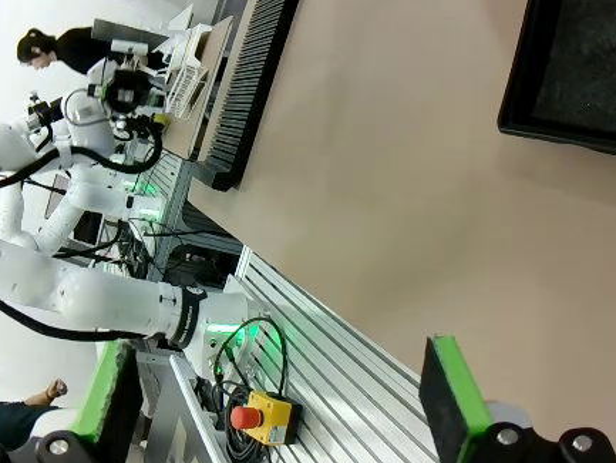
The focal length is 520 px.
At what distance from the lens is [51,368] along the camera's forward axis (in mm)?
4163

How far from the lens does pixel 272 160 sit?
0.790 metres

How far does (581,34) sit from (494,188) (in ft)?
0.452

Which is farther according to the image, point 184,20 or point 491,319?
point 184,20

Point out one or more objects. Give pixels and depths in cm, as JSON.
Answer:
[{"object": "tray", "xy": [599, 27], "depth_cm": 29.8}]

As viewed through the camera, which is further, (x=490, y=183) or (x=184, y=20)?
(x=184, y=20)

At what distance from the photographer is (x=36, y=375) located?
3933 millimetres

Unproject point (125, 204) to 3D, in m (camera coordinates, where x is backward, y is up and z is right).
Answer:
(-2.086, 0.111, -0.774)

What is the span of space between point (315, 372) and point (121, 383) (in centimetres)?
71.5

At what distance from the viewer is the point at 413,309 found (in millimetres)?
441

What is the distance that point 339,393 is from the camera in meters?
0.745

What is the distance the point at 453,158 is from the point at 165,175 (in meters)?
1.915

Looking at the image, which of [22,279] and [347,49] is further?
[22,279]

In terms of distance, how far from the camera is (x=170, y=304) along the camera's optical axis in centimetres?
98.9

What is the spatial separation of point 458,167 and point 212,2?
542.6 cm

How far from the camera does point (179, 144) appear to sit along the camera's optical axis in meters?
2.100

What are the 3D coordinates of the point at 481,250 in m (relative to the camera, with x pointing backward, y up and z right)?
(-0.387, -0.015, 0.136)

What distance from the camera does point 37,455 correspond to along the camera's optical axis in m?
0.095
